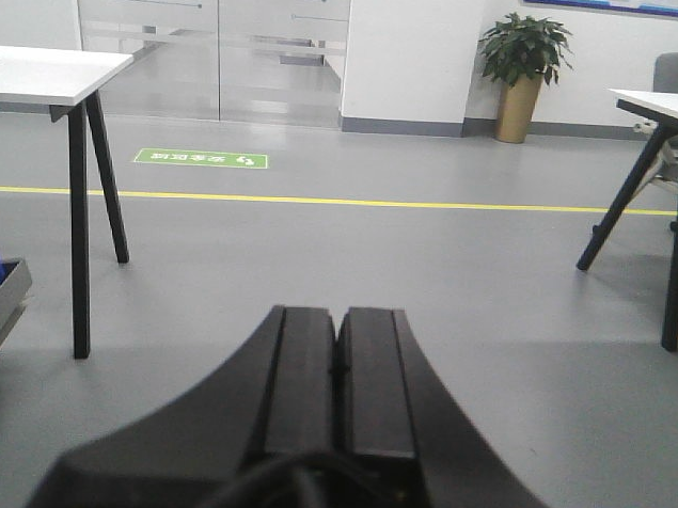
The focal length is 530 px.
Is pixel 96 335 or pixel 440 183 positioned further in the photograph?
pixel 440 183

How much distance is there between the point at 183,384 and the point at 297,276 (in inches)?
25.96

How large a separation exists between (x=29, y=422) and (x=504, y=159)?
10.445ft

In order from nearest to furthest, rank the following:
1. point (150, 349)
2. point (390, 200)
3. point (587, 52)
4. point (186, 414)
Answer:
1. point (186, 414)
2. point (150, 349)
3. point (390, 200)
4. point (587, 52)

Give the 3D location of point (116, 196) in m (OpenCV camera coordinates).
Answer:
(-0.747, -0.192, 1.759)

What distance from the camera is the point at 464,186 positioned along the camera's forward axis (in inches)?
119.99

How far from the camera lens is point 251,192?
2670mm

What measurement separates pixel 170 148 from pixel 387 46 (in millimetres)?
1689

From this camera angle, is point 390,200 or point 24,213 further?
point 390,200

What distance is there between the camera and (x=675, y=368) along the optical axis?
1.665 meters

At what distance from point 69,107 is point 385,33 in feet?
9.599

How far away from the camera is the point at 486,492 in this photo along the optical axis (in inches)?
2.85

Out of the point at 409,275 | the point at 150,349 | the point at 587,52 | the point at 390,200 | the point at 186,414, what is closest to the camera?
the point at 186,414

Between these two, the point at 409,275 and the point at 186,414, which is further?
the point at 409,275

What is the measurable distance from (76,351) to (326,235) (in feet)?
3.705

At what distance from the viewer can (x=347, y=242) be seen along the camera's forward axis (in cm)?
224.7

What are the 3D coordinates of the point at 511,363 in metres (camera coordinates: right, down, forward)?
(0.516, 0.326, 1.615)

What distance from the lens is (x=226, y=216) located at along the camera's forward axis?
2.380 meters

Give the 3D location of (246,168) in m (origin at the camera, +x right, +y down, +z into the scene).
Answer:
(-0.533, -0.494, 2.997)

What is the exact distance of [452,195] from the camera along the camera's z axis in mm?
2878

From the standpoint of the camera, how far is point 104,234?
2111mm

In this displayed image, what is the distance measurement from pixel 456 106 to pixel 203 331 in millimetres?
3023

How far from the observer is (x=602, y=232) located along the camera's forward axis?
6.915 feet
